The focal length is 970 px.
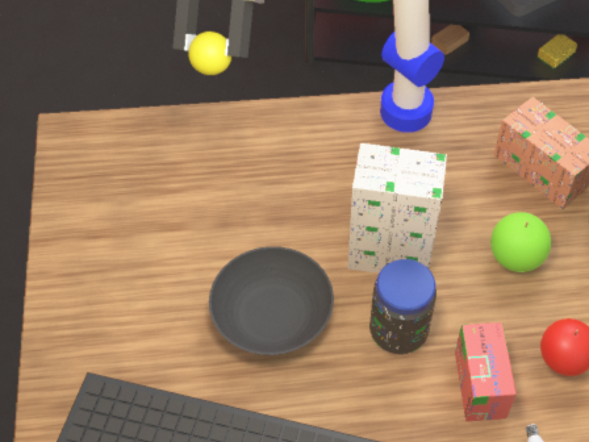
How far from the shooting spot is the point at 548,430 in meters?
1.106

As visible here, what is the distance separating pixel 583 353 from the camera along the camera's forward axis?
1098mm

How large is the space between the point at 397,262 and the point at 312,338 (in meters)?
0.134

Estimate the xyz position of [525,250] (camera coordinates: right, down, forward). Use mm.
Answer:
(282, 36, 1174)

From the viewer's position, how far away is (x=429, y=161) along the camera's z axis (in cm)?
110.8

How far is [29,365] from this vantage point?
1.167 m

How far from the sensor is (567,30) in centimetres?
226.3

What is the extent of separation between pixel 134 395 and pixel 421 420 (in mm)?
327

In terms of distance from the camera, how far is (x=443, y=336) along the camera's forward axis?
1177mm

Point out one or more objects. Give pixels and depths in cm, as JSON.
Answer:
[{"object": "box", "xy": [484, 371], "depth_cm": 107.5}]

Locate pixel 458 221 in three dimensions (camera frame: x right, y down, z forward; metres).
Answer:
(0.215, 0.001, 1.272)

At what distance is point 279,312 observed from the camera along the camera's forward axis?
1.195 meters

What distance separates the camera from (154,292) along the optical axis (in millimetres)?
1218
